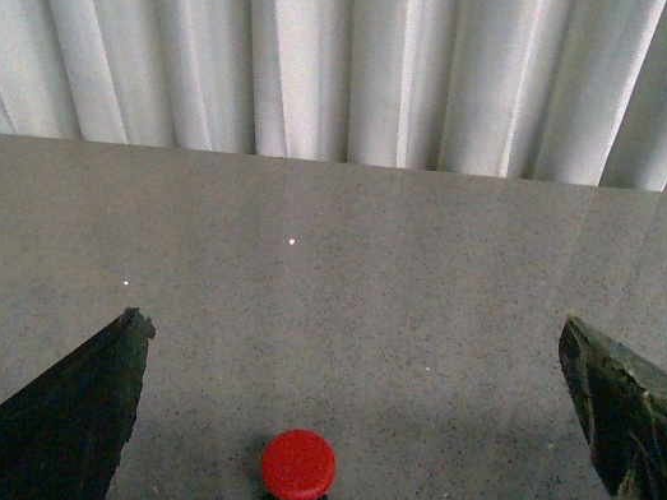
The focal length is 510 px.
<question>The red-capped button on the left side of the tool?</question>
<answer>Yes</answer>
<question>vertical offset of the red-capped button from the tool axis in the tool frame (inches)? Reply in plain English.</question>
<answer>To bring the jaws onto the red-capped button vertically in the wrist view, the gripper should travel 6.4 inches down.</answer>
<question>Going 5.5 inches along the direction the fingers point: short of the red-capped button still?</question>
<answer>No</answer>
